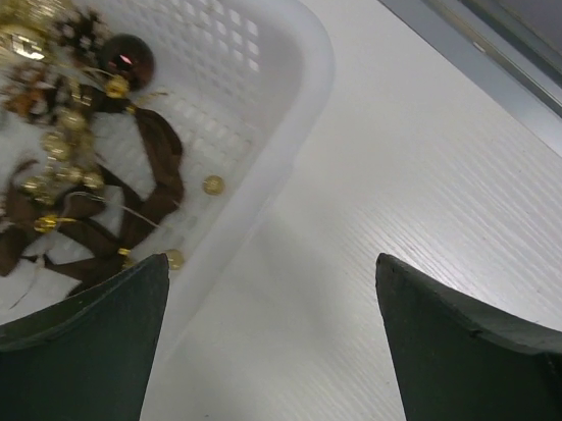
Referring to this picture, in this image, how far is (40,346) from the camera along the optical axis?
0.07 metres

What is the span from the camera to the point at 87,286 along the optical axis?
0.891 feet

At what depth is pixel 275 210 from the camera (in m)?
0.28

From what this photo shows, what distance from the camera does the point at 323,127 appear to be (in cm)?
28.1

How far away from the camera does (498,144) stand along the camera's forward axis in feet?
0.88

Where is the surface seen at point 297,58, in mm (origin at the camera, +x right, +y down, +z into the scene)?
(8, -71, 189)

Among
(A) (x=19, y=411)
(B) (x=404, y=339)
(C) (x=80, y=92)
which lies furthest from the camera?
(C) (x=80, y=92)

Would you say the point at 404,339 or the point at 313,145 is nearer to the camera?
the point at 404,339

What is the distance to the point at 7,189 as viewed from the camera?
0.29m

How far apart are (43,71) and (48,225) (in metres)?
0.11

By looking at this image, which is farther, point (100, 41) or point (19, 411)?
point (100, 41)

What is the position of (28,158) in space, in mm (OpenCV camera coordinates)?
(-191, -39, 296)

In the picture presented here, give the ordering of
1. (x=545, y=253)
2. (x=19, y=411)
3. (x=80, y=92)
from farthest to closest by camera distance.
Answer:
(x=80, y=92) → (x=545, y=253) → (x=19, y=411)

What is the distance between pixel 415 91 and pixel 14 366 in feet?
0.91

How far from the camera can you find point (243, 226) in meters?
0.28

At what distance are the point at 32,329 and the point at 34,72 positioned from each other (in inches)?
10.62

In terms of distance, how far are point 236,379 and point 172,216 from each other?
0.390 feet

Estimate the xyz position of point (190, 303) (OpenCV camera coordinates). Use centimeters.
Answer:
(-6.3, 6.4, 27.4)

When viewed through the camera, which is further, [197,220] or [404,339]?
[197,220]

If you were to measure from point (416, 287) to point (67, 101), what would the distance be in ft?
0.90

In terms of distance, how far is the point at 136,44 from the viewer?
268mm

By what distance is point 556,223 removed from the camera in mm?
256

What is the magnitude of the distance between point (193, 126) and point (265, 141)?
0.05m
